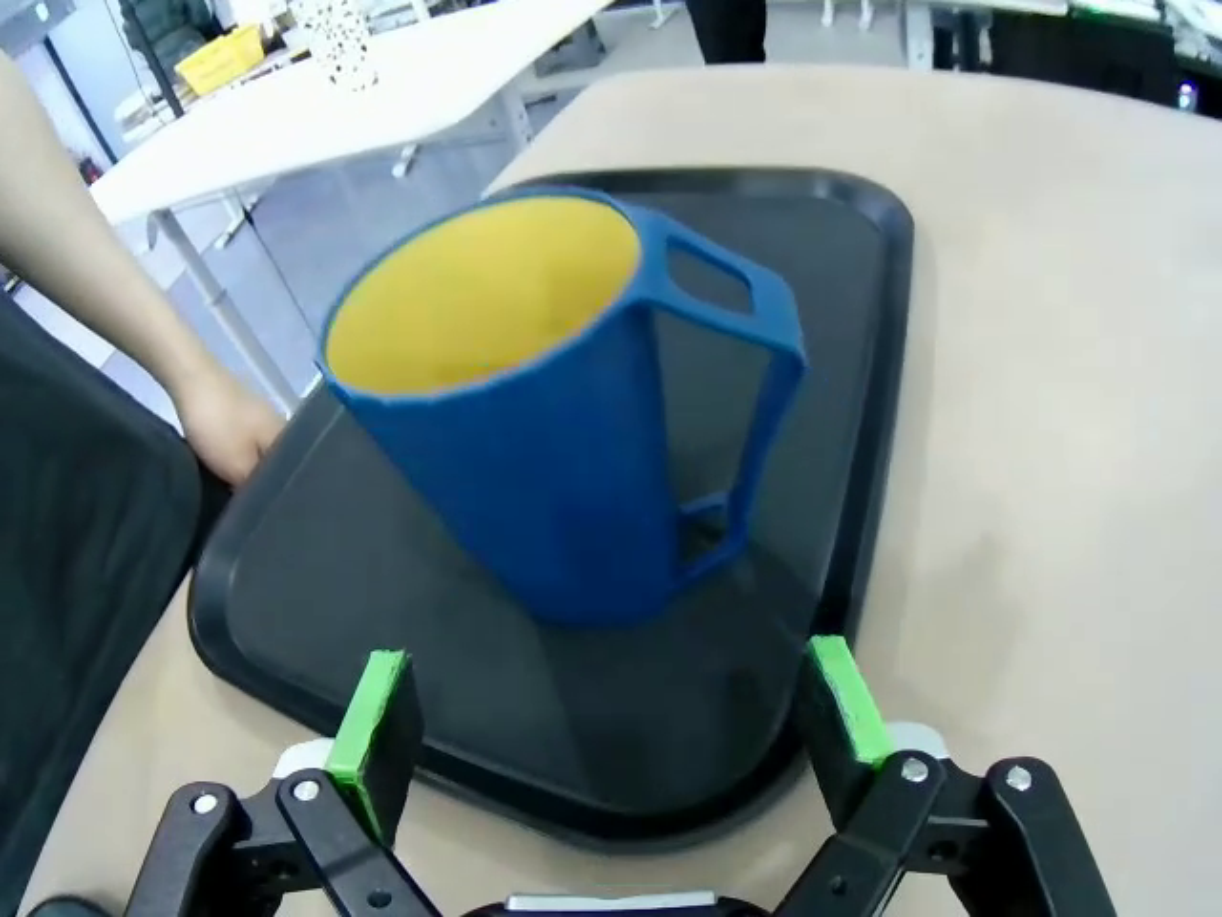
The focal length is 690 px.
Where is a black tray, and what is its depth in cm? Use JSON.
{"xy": [863, 363], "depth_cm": 26.4}
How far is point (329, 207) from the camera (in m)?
2.773
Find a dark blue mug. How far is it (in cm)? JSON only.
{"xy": [571, 409], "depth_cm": 13.4}
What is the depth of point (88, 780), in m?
0.224
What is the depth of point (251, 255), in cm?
266.7
